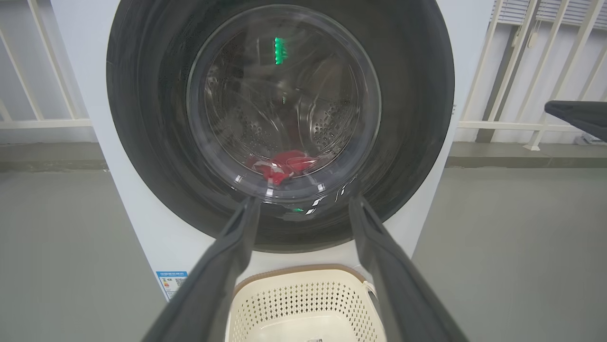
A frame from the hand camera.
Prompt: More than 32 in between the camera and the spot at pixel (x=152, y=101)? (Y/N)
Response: N.

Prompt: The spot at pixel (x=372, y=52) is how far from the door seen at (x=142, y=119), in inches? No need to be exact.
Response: 13 in.

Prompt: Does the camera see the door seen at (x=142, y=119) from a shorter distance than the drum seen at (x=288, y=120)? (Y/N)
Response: Y.

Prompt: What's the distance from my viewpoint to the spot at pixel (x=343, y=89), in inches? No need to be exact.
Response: 15 in.

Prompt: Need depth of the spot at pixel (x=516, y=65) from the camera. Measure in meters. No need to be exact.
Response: 1.36 m.

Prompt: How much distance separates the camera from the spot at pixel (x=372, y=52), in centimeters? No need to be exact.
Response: 32 cm.

